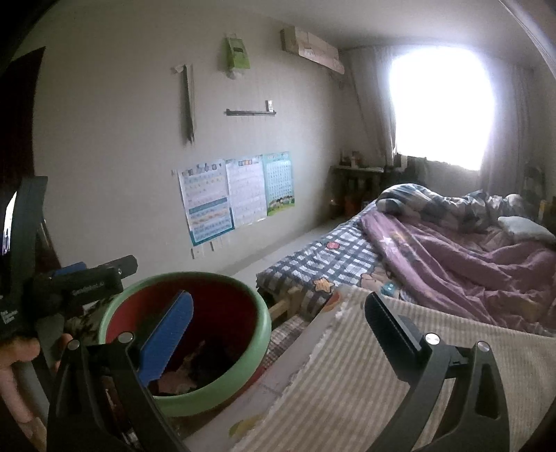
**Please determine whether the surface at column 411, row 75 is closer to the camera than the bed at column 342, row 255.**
no

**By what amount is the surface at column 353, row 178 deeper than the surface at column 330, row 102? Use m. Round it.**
I'd say 0.4 m.

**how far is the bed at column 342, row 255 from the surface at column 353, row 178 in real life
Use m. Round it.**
Around 2.0 m.

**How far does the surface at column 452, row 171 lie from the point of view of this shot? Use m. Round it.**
Estimated at 1.9 m.

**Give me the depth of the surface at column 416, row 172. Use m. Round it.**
2.2 m from the camera.

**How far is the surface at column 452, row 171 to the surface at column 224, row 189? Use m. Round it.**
2.6 m

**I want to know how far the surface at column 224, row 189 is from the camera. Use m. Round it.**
Its depth is about 1.6 m.

